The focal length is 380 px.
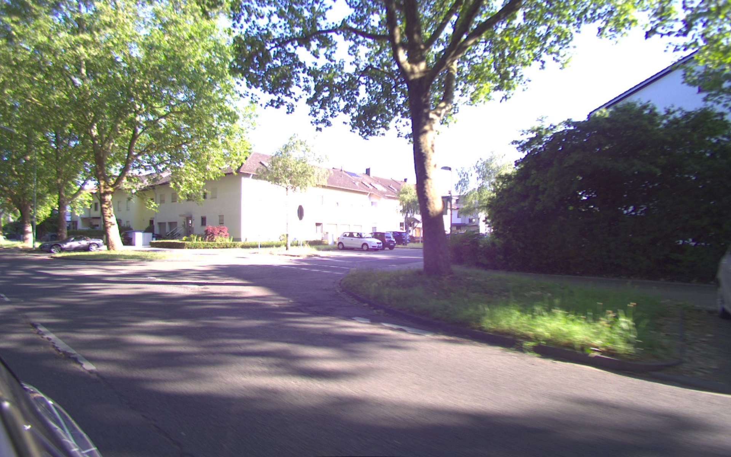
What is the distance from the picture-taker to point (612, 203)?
39.7 feet

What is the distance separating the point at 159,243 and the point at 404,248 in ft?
71.7

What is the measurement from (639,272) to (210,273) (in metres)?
14.3

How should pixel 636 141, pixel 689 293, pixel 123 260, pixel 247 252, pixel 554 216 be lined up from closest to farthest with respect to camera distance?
pixel 689 293 < pixel 636 141 < pixel 554 216 < pixel 123 260 < pixel 247 252

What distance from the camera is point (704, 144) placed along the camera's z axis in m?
10.1

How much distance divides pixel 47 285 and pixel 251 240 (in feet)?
81.7

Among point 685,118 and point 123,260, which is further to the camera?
point 123,260

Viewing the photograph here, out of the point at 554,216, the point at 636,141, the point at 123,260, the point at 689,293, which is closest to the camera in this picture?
the point at 689,293

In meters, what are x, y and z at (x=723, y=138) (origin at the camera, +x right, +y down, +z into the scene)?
(10.10, -2.40, 10.54)

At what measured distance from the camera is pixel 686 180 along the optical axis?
479 inches

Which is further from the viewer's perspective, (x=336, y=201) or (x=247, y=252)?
(x=336, y=201)

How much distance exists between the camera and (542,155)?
13034 mm

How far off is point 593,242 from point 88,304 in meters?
13.8

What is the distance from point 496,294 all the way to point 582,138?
7.95 m

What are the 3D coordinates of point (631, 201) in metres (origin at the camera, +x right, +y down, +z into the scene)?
(8.62, -0.80, 12.07)

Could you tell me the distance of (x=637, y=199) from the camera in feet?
38.8

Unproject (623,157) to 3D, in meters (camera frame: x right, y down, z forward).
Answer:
(7.22, -1.85, 10.41)

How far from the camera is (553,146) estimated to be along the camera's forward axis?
453 inches

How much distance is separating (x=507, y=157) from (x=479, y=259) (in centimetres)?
4621

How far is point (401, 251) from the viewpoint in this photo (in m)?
31.3

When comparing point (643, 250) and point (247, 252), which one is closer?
point (643, 250)

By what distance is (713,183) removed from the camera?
995 centimetres

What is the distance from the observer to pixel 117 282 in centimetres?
1148
